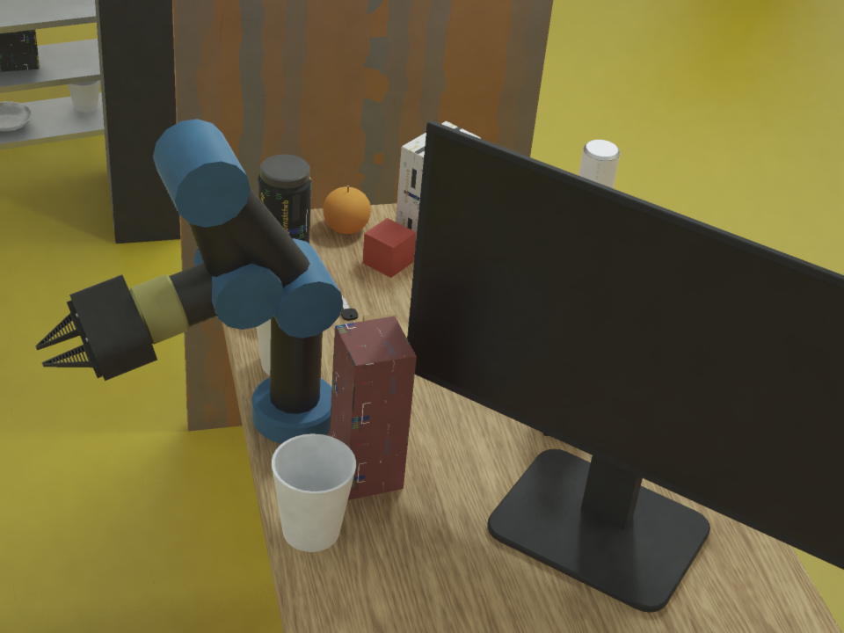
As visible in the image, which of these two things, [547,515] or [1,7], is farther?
[1,7]

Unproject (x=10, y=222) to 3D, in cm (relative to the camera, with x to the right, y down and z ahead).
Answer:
(-92.2, -21.0, 314.2)

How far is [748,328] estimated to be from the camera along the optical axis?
1.344 meters

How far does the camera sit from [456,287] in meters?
1.518

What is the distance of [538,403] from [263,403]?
343 millimetres

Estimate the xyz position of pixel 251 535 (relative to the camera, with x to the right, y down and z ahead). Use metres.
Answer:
(-0.300, 0.386, 2.467)

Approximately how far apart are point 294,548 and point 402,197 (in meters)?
0.600

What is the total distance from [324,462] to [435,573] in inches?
6.78

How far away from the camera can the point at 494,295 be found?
149.5cm

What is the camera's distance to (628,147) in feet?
11.847

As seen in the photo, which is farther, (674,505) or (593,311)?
(674,505)

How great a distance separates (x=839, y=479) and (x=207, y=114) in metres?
1.248

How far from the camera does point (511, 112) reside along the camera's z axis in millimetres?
2379

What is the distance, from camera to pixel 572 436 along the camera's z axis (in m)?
1.540

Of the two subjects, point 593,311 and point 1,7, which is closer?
point 593,311

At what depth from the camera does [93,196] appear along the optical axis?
324.9 cm

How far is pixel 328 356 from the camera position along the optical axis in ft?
5.909

